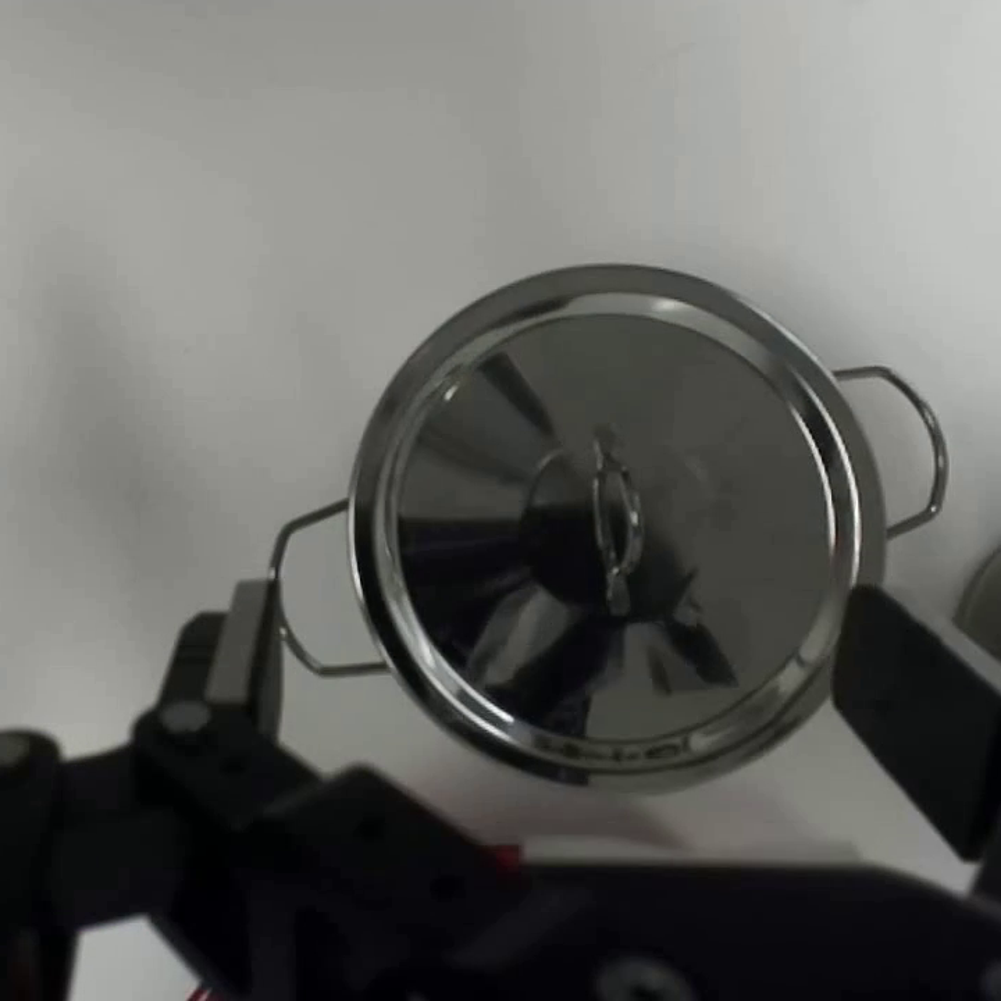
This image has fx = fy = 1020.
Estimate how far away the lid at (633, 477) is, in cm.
19.0
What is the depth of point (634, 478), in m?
0.19
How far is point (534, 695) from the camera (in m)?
0.19
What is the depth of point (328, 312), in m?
0.26
